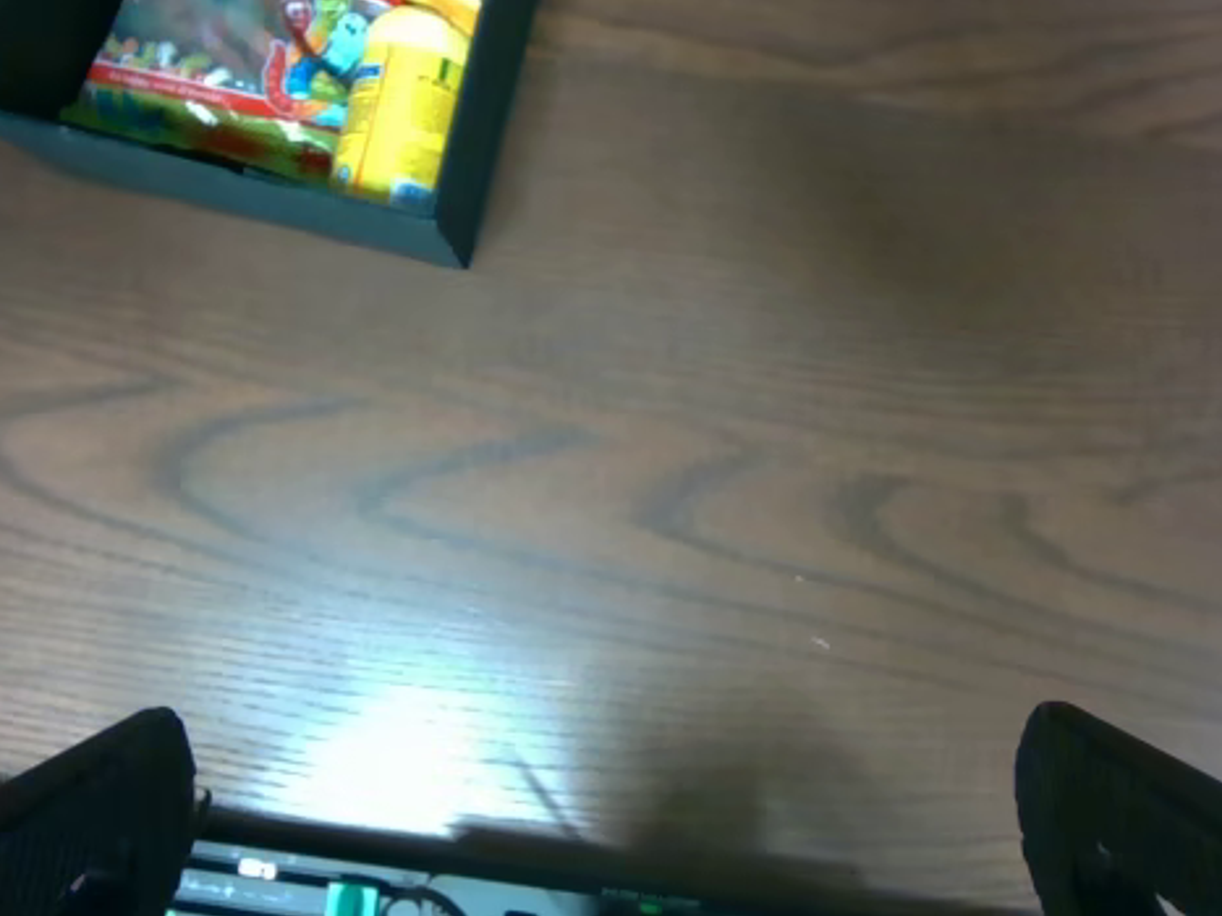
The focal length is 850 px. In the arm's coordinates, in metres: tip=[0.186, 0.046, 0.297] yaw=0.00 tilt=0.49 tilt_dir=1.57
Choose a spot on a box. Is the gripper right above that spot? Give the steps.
Box: pixel (32, 71)
Going straight down, the gripper lands at: (593, 575)
Error right in the picture ≈ -0.254 m
Error up in the picture ≈ 0.224 m
Picture right, in the arm's axes = (cos(yaw), sin(yaw)) = (cos(0.00), sin(0.00)) = (1.000, 0.000)
Picture up, in the arm's axes = (-sin(yaw), cos(yaw)) = (0.000, 1.000)
Move = error right × picture right + error up × picture up = -0.254 × (1.000, 0.000) + 0.224 × (0.000, 1.000) = (-0.254, 0.224) m
New position = tip + move = (0.186, 0.046) + (-0.254, 0.224) = (-0.068, 0.270) m
Length of the move = √((-0.254)² + 0.224²) = 0.339 m
Lined up (within 0.02 m)? 0.339 ≥ 0.02, so no
